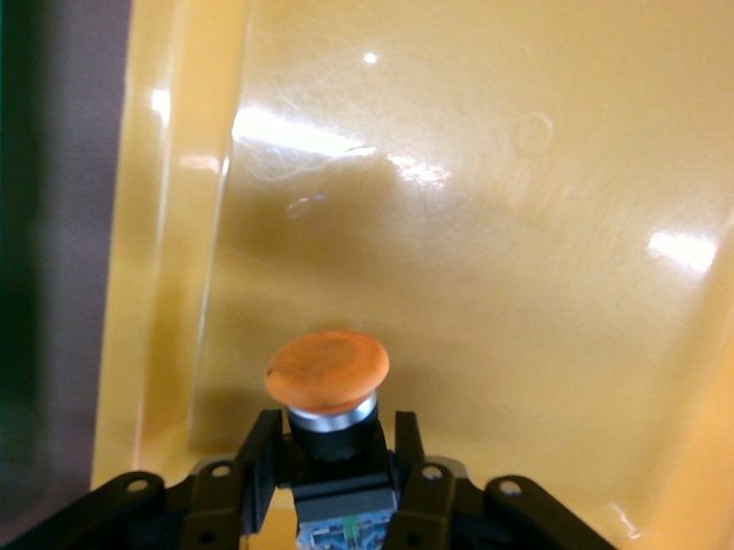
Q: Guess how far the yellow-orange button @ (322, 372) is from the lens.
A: 13.4 cm
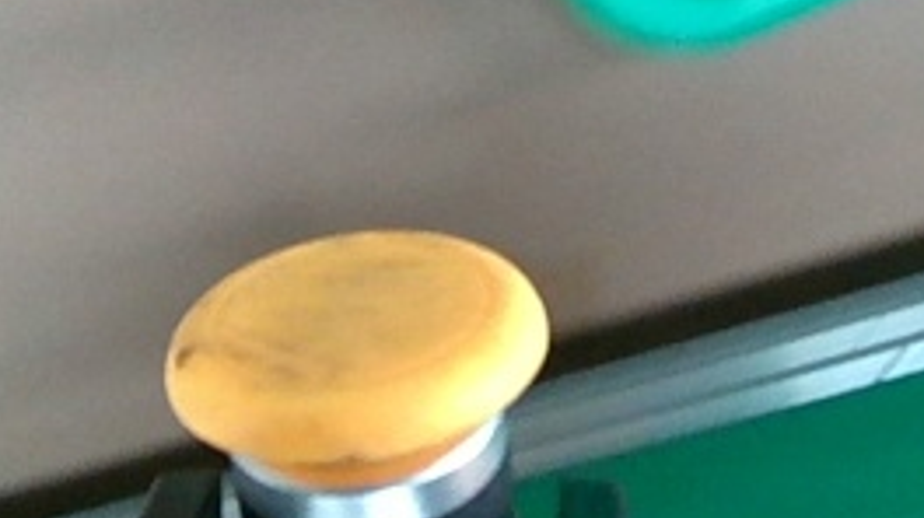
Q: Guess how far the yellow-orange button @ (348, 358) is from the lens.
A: 13.4 cm
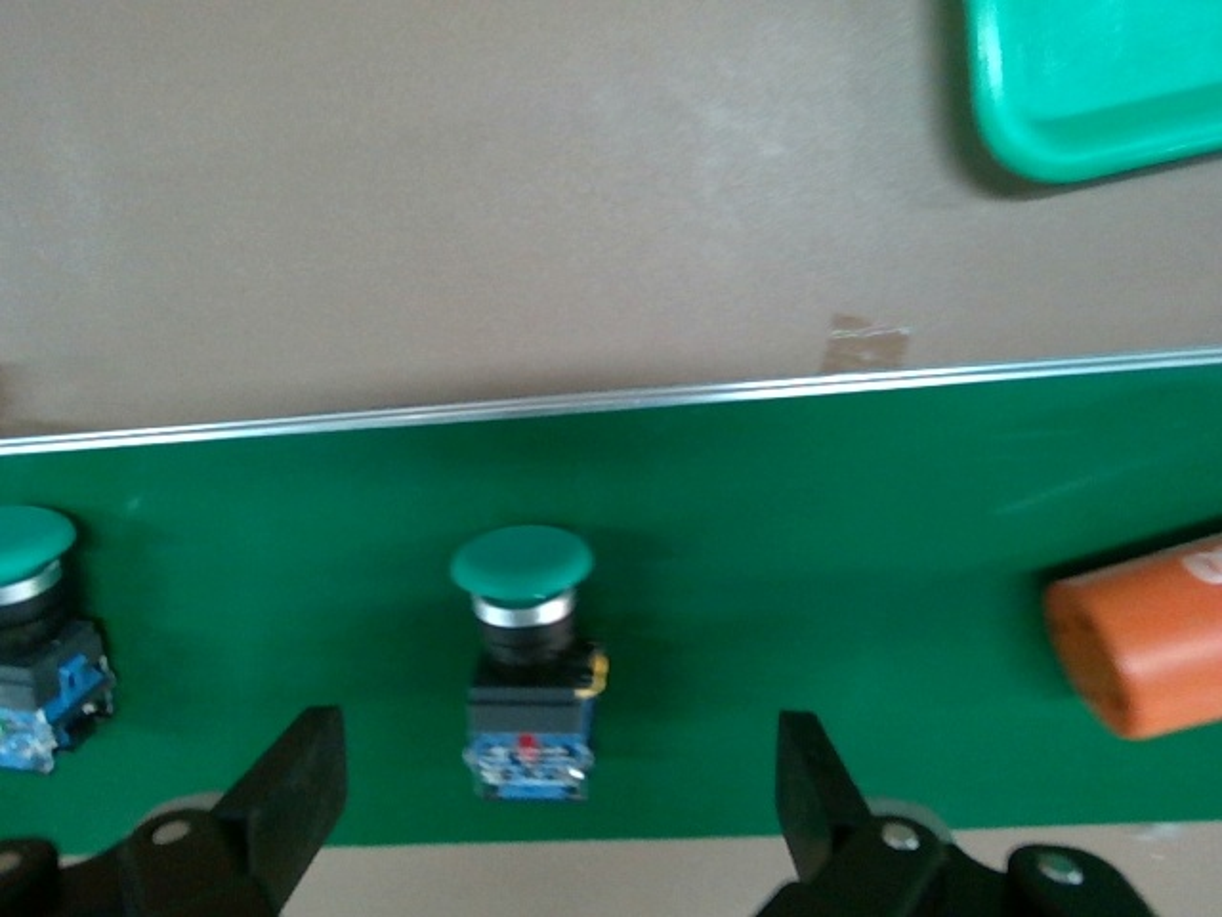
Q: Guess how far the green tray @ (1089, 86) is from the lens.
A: 24.6 cm
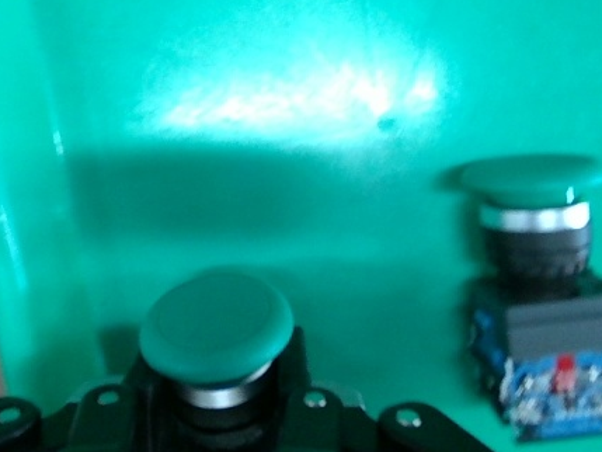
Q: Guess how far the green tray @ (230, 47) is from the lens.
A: 17.7 cm
